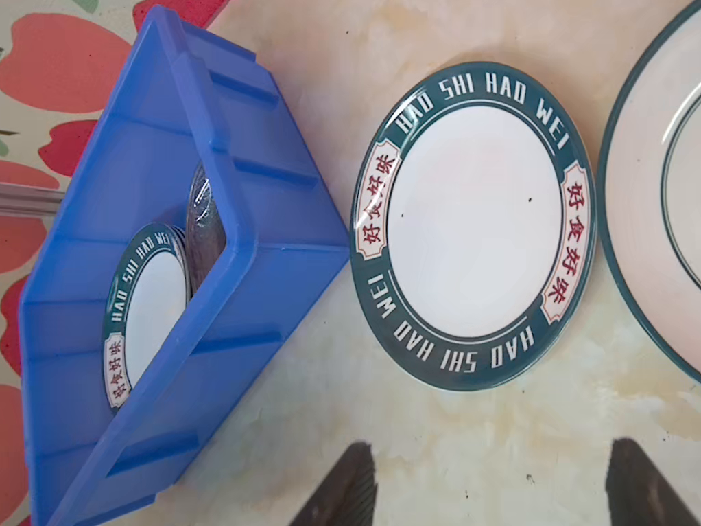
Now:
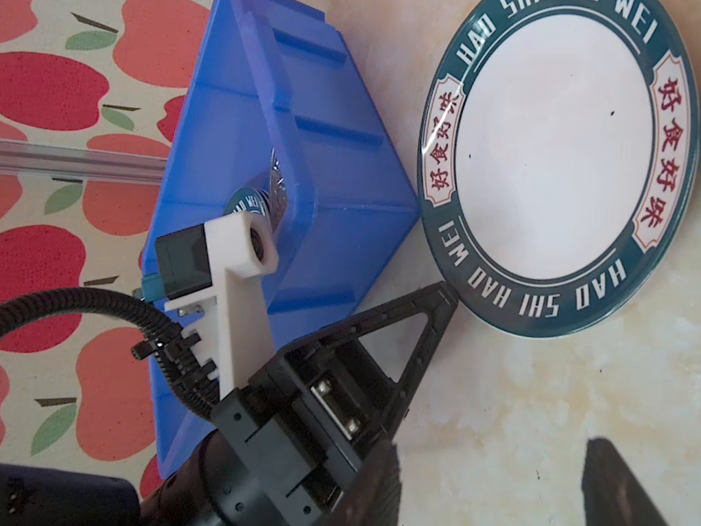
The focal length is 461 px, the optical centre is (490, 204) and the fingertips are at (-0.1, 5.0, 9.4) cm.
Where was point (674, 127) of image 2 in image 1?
[578, 223]
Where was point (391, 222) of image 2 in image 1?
[324, 261]
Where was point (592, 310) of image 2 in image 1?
[505, 369]
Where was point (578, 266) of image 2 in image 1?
[494, 328]
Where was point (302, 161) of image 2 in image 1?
[241, 201]
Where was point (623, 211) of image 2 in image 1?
[534, 285]
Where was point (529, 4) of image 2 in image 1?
[464, 92]
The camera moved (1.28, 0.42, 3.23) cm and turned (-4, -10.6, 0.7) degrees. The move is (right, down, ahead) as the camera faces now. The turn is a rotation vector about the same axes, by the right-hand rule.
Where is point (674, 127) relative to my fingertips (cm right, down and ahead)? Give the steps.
Match in image 1: (578, 223)
Lens distortion: small, but non-square pixels can throw off triangulation
Depth by eye ≈ 19.4 cm
Right of the camera ≈ 7.7 cm
Down from the camera ≈ -3.0 cm
From the fingertips = (right, down, depth) - fingertips = (7.7, -3.0, 19.4) - (-0.1, 5.0, 9.4) = (7.8, -8.0, 10.0) cm
Between the fingers? no
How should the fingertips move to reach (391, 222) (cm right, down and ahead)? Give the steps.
Match in image 1: (324, 261)
Lens distortion: small
Corrected for the turn = (324, 261) rotated by (4, 10.6, -0.7) degrees = (417, 228)
Disparity in x = 417 - 391 = 26 px
Pixels from centre = 417 - 490 = -73 px
Depth = (focal length * move right - pixels from centre * move ahead) / disparity = (461 * 1.28 - (-73) * 3.23) / 26 = (590.08 - (-235.79)) / 26 = 825.87 / 26 = 31.8 cm
Right of the camera = (x - centre x) * depth / focal length = (391 - 490) * 31.8 / 461 = -6.8 cm
Down from the camera = (y - centre y) * depth / focal length = (222 - 204) * 31.8 / 461 = 1.2 cm
From the fingertips = (right, down, depth) - fingertips = (-6.8, 1.2, 31.8) - (-0.1, 5.0, 9.4) = (-6.7, -3.8, 22.4) cm
Between the fingers? no
